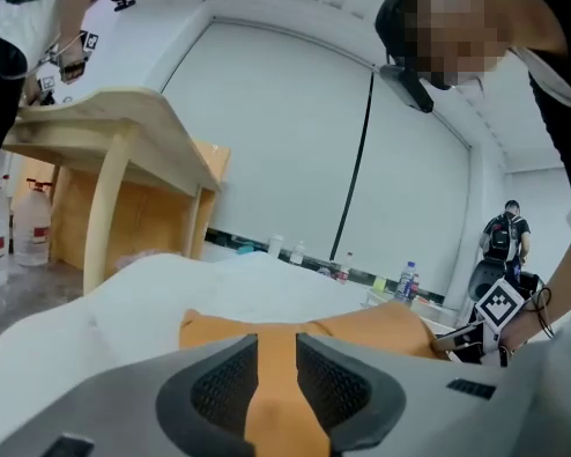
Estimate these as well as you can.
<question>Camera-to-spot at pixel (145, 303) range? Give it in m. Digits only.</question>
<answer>0.190</answer>
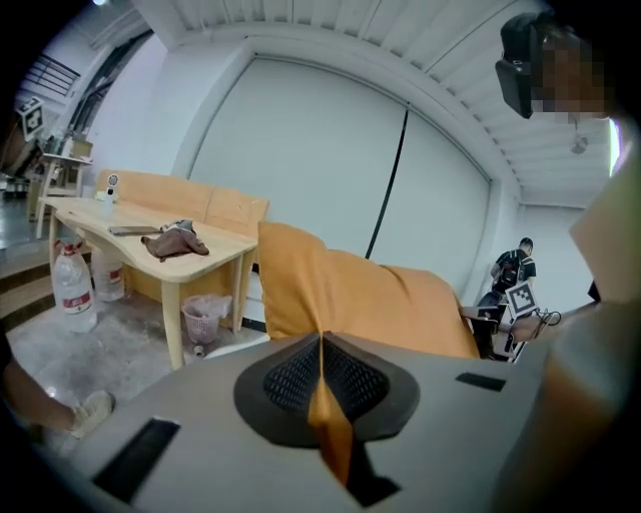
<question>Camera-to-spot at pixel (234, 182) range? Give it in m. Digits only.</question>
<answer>1.056</answer>
